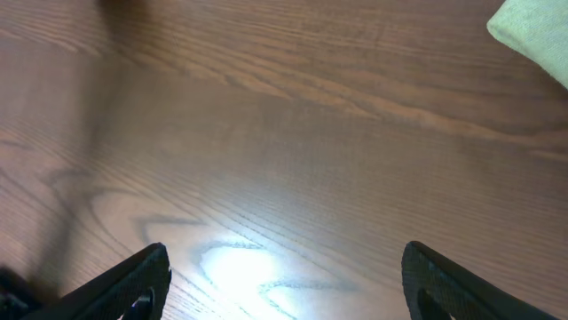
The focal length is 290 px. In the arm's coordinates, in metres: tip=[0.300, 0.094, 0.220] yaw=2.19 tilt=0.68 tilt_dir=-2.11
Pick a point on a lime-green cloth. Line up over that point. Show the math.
Lime-green cloth: at (527, 25)
Where the gripper would land: (347, 228)
Gap right in the picture ≈ 0.174 m
Gap up in the picture ≈ 0.190 m
Picture right, in the arm's axes = (cos(yaw), sin(yaw)) = (cos(2.19), sin(2.19)) = (-0.580, 0.814)
Picture up, in the arm's axes = (-sin(yaw), cos(yaw)) = (-0.814, -0.580)
Move = gap right × picture right + gap up × picture up = 0.174 × (-0.580, 0.814) + 0.190 × (-0.814, -0.580) = (-0.256, 0.031) m
Goal = tip + move = (0.300, 0.094) + (-0.256, 0.031) = (0.044, 0.125) m
Length of the move = √((-0.256)² + 0.031²) = 0.258 m
Lined up to begin with (within 0.02 m)? 0.258 ≥ 0.02, so no
